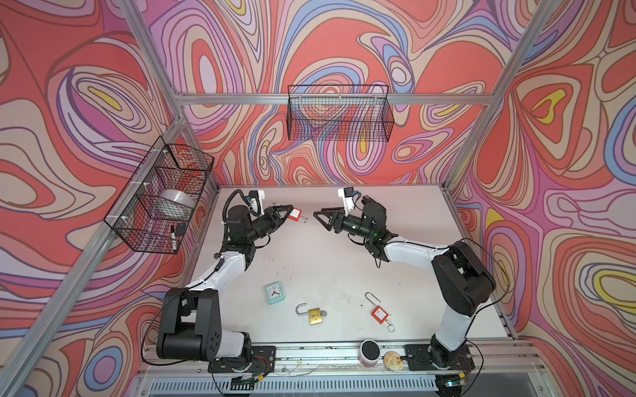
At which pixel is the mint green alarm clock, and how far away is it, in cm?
(275, 294), 85.6 cm
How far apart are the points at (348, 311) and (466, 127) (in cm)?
91.4
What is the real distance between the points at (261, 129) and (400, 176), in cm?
72.6
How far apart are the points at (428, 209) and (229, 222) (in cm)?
90.7
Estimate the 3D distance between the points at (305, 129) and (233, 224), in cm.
58.7
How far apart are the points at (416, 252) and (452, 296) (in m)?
0.12
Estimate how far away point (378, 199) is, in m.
1.19
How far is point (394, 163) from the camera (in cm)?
119.8
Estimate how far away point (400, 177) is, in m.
1.26
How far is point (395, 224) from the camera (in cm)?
110.7
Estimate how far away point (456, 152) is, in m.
1.15
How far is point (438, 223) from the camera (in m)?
1.11
